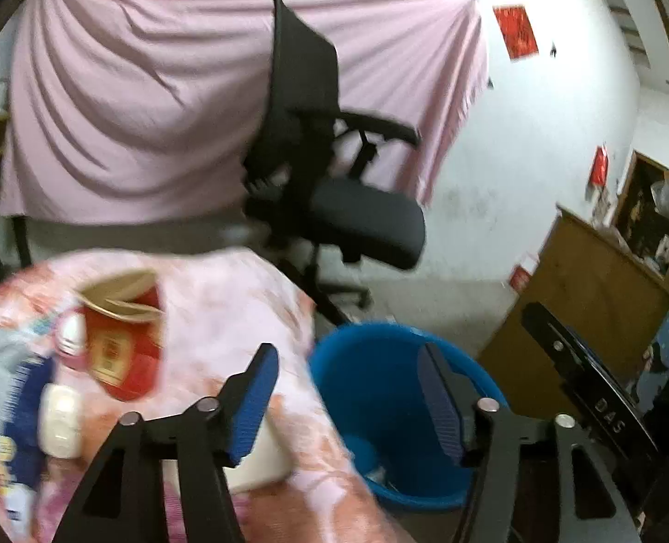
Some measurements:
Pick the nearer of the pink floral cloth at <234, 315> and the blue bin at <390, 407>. the pink floral cloth
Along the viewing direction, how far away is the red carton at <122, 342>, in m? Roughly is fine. around 0.15 meters
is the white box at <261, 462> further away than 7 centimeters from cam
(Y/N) Y
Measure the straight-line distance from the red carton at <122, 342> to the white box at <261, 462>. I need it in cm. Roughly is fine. around 12 centimeters
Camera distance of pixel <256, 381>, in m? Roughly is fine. around 0.10 meters
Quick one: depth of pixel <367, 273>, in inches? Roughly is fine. around 55 inches
